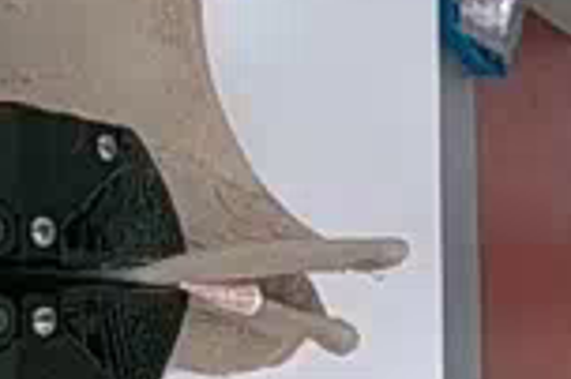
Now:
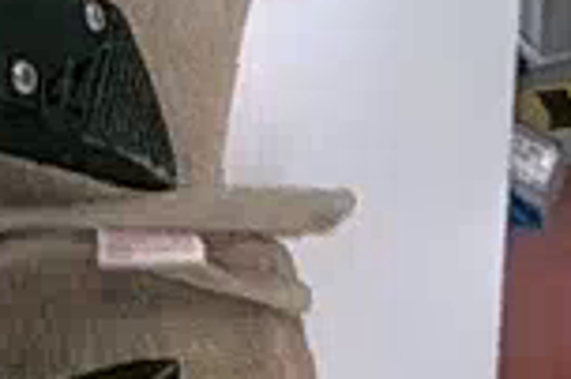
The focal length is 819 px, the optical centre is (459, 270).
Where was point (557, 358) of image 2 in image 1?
[531, 205]
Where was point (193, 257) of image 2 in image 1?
moved
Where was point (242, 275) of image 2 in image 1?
moved
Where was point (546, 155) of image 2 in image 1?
out of view
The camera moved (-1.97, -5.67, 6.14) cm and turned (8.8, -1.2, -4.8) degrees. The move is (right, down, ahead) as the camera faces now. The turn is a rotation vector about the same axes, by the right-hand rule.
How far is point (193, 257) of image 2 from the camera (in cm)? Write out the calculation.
Match in image 1: it moved, so can't triangulate
Depth by eye ≈ 26.4 cm
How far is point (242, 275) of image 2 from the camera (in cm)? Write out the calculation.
Match in image 1: it moved, so can't triangulate
Depth by eye ≈ 28.8 cm
